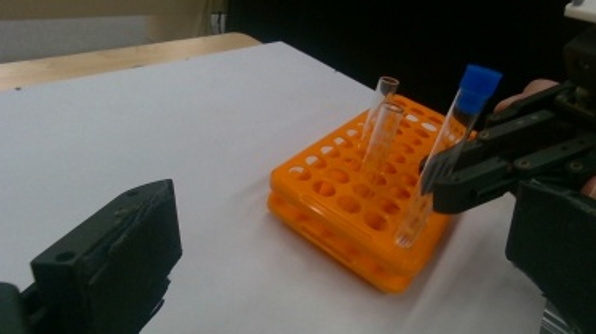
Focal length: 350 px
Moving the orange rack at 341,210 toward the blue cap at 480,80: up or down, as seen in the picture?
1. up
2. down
1.
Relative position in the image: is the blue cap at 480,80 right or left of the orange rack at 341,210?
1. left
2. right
2.
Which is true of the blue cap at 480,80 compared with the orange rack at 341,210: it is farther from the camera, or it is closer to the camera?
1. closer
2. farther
1.
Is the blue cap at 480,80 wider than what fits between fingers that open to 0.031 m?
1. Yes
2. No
2.
